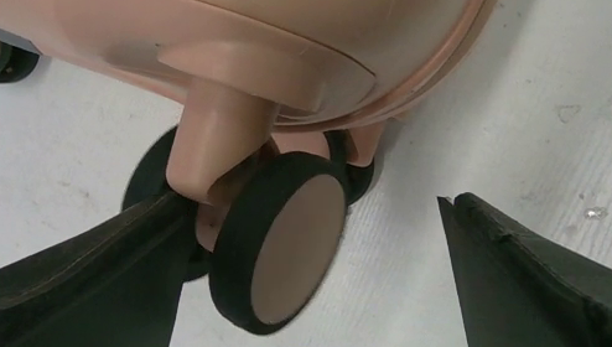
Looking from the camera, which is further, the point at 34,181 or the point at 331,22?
the point at 34,181

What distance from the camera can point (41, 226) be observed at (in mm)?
407

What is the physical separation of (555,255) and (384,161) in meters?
0.236

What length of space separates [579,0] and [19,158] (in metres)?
0.397

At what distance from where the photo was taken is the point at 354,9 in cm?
11.9

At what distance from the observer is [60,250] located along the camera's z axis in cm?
10.2

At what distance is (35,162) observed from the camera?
40.6 centimetres

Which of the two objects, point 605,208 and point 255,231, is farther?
point 605,208

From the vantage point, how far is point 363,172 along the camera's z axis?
310 mm

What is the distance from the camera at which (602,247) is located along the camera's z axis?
0.972ft

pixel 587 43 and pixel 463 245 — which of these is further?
pixel 587 43

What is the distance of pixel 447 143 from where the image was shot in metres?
0.318

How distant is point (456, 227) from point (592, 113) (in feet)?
0.667

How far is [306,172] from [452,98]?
19.4 cm

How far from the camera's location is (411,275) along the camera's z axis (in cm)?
32.9

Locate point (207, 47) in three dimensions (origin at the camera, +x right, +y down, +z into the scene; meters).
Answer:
(-0.022, -0.029, 0.122)

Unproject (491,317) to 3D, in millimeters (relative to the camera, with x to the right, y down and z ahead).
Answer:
(38, 29, 108)

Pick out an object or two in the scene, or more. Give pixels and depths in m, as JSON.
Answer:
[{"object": "wheel", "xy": [290, 239], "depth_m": 0.151}]
